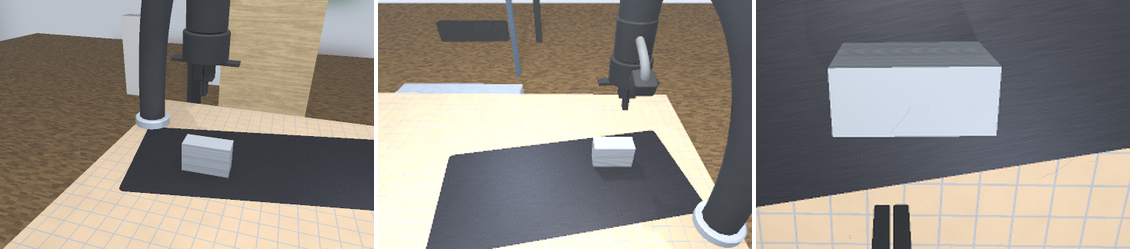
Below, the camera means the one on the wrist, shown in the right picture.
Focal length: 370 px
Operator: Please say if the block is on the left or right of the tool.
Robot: right
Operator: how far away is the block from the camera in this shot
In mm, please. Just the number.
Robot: 206
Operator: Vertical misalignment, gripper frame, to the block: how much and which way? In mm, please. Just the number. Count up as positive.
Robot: 6
